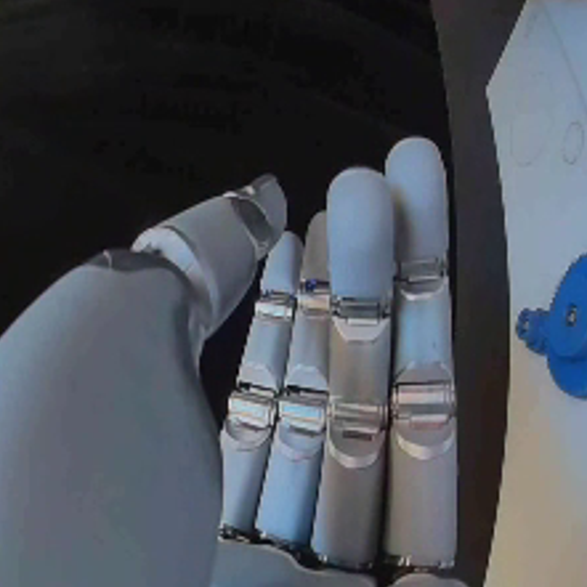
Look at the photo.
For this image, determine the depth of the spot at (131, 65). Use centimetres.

76.5

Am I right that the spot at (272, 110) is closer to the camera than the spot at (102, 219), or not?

No.

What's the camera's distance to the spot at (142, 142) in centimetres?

68.9

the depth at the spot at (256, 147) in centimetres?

70.5

